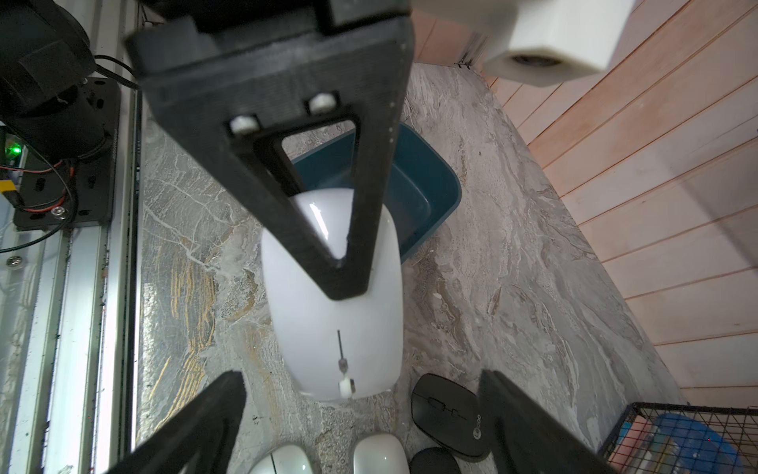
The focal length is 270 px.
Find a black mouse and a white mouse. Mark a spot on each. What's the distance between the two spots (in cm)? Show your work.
Black mouse: pixel (446, 413), depth ~ 27.3 cm
White mouse: pixel (377, 453), depth ~ 25.2 cm
Difference in the image plane ~ 7.5 cm
Depth difference = 27.3 - 25.2 = 2.1 cm
Total distance = sqrt(difference in the image plane**2 + depth difference**2) = sqrt(7.5**2 + 2.1**2) = 7.8 cm
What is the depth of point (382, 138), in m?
0.08
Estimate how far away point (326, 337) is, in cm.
11.4
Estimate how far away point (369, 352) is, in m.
0.12
